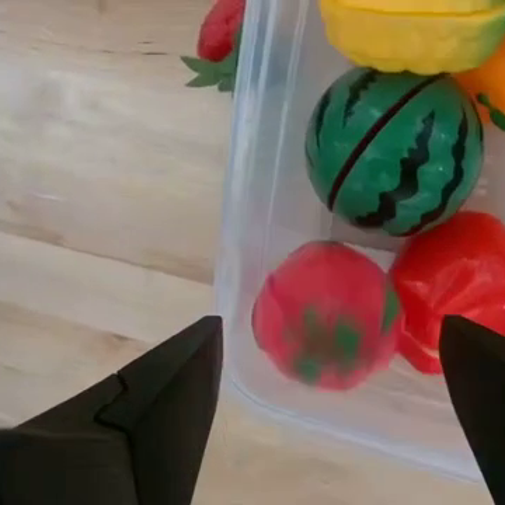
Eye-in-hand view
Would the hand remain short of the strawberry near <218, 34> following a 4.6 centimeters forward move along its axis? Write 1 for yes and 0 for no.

1

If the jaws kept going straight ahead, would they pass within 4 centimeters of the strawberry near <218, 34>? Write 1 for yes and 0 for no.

0

